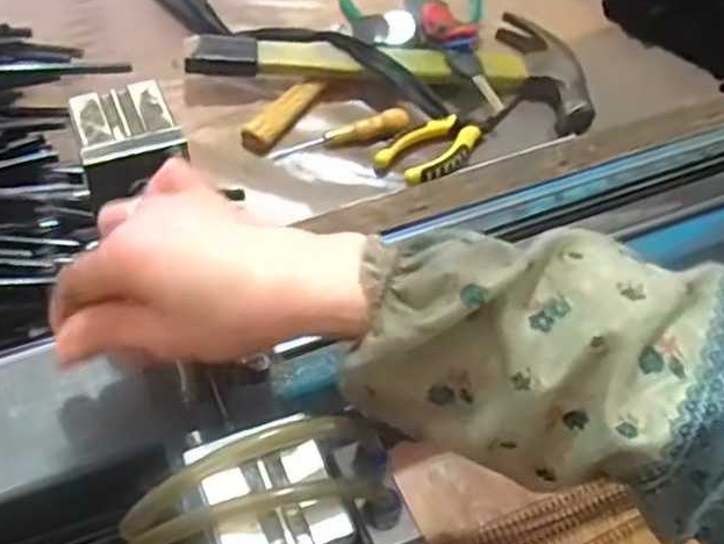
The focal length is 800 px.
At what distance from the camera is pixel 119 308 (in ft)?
1.096

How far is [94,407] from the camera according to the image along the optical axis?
39.8 cm

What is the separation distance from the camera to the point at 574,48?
73.8 cm

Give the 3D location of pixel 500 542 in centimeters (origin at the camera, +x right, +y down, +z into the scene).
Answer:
(8.0, 15.8, 47.4)

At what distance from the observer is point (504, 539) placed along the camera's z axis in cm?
47.4

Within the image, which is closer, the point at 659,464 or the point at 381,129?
the point at 659,464

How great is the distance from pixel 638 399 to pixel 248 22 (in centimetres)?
54.8

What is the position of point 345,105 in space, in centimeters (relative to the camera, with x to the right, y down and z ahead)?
(-1.5, -14.3, 68.7)

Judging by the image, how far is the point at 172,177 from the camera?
38.3 centimetres

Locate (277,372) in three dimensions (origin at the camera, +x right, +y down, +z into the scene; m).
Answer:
(-0.046, 0.054, 0.429)

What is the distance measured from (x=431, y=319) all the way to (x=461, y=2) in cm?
56.0

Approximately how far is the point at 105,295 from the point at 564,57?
50.9 centimetres

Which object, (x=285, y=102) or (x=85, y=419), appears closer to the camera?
(x=85, y=419)

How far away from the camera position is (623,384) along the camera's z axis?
0.302 m

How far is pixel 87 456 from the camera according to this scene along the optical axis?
388mm

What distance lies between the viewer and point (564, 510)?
18.74 inches

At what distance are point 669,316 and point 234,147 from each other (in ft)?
1.411

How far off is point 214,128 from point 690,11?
0.465 m

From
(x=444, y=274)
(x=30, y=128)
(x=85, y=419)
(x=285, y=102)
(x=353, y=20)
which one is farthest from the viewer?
(x=353, y=20)

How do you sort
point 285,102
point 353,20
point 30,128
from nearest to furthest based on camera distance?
point 30,128 < point 285,102 < point 353,20

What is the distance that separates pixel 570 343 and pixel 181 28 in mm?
551

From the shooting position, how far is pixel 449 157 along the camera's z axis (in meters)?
0.638

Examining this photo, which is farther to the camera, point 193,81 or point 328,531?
point 193,81
